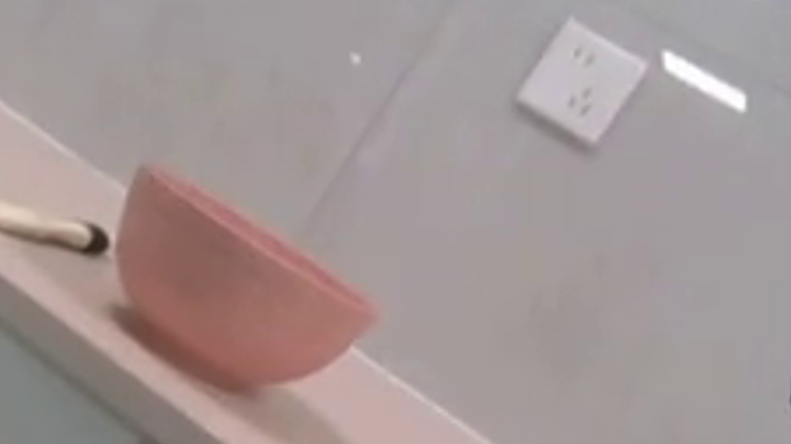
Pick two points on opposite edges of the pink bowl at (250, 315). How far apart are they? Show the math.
True size: about 11.9 cm
Edges: (120, 234), (325, 361)
Size in the image = sqrt((325 - 120)^2 + (361 - 234)^2) = 241 px
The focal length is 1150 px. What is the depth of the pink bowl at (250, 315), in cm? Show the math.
Distance from the camera = focal length * true size / size in the image = 1150 * 11.9 / 241 = 56.8 cm
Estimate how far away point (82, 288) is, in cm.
58.1
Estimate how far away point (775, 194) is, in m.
0.958
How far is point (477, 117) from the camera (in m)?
1.046
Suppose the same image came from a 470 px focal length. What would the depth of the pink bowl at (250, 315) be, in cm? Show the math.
Distance from the camera = focal length * true size / size in the image = 470 * 11.9 / 241 = 23.2 cm
